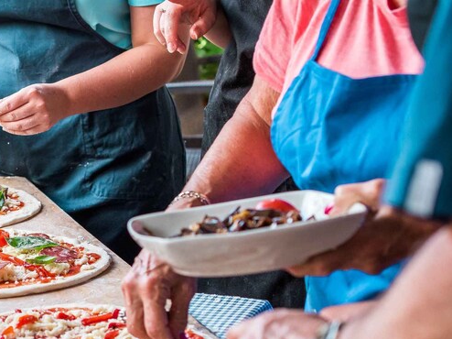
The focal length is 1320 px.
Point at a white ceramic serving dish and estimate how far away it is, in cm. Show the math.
Position in the image: (249, 240)
Edge pixels: (141, 246), (360, 225)
Size in the image = sqrt((360 - 141)^2 + (246 - 225)^2) = 220 px
Real size: about 19.2 cm
Depth = focal length * real size / size in the image = 1320 * 19.2 / 220 = 115.2 cm
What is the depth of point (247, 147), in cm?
163.9
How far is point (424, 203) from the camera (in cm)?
92.7
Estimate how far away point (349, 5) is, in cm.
146.8
